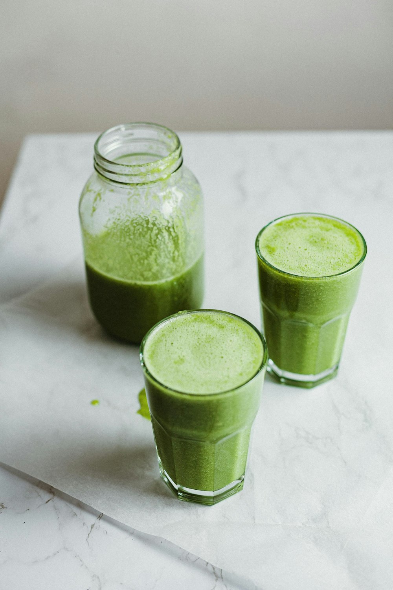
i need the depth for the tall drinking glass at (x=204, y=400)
57.6 centimeters
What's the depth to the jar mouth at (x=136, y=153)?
77.6 centimeters
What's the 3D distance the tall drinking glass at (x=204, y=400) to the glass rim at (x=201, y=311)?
8.6 centimeters
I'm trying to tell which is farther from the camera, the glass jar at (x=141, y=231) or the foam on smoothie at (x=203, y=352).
the glass jar
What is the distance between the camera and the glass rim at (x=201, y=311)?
64.3 centimeters
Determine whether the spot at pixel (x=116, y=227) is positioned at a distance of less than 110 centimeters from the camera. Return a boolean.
true
